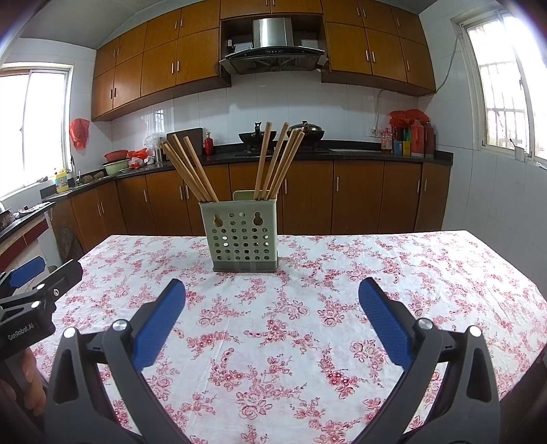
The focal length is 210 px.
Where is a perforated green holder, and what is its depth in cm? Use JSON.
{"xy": [242, 225], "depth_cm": 35.2}
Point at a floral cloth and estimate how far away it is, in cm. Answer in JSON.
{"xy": [280, 356], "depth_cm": 21.5}
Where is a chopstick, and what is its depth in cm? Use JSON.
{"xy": [265, 195], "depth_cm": 33.0}
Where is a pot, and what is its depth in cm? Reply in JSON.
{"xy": [314, 133], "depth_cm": 151.0}
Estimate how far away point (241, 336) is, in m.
0.246
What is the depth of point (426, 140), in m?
1.442
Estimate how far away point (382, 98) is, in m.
1.649
